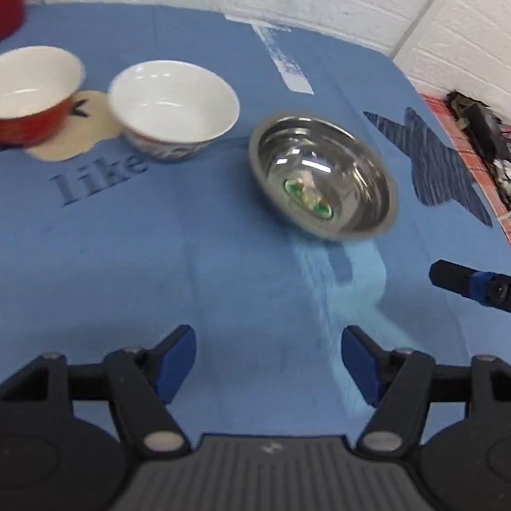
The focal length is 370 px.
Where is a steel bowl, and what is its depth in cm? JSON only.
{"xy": [320, 175], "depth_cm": 35.9}
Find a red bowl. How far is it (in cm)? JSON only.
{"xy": [20, 96], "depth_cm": 26.7}
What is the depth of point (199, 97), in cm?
32.7
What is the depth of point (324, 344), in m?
0.281
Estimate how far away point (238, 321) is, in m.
0.264
